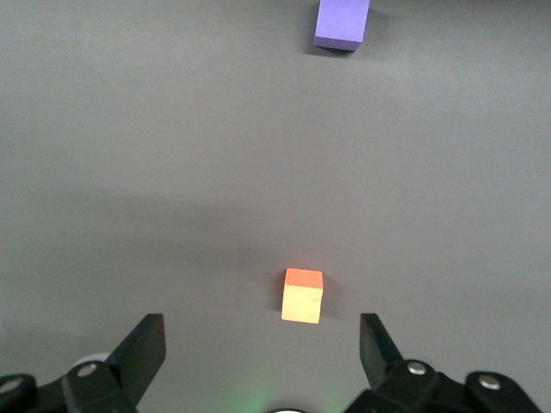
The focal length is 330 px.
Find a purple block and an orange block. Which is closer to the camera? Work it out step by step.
Purple block: at (341, 17), depth ≈ 42.2 cm
Orange block: at (303, 292), depth ≈ 51.5 cm
Comparison: 42.2 < 51.5
Closer to the camera: purple block
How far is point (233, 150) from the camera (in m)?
0.530
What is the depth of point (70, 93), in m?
0.529
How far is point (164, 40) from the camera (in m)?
0.497
